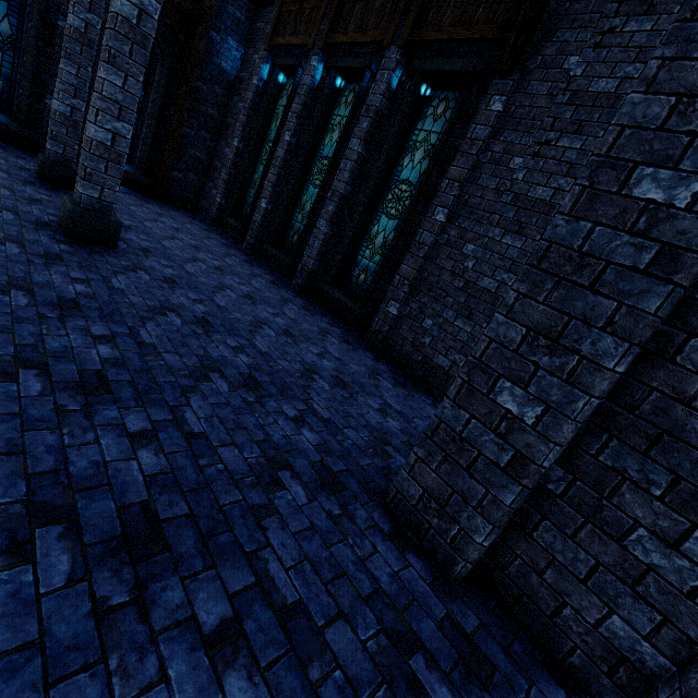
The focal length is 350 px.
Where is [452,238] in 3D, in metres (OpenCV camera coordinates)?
(1.89, -2.03, 6.40)

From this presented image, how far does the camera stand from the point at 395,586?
2396mm

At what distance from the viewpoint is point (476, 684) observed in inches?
80.2

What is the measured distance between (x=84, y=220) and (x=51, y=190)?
3.45 meters

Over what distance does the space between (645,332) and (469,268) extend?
4356 millimetres

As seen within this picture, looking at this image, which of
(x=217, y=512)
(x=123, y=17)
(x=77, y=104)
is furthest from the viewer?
(x=77, y=104)

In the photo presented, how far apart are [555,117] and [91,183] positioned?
7.25 metres

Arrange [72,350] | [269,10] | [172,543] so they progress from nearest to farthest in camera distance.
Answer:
[172,543] → [72,350] → [269,10]

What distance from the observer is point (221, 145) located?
12703mm

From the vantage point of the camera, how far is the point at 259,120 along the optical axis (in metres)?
11.3

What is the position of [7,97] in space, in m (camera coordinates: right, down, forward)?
(-9.43, -6.93, 9.62)

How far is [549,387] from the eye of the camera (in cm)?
229

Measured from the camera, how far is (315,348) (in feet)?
19.5

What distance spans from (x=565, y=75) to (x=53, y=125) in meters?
10.0

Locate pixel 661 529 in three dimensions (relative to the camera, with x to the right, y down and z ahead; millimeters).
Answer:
(1875, 1083, 2094)

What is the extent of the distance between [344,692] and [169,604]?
963 mm

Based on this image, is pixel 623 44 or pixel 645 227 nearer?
pixel 645 227

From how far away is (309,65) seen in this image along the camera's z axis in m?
9.48

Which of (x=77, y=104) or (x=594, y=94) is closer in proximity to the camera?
(x=594, y=94)

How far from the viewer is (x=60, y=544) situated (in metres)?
1.75

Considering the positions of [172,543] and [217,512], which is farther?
[217,512]

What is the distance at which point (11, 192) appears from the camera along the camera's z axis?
6.30m

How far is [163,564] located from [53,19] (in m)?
14.0
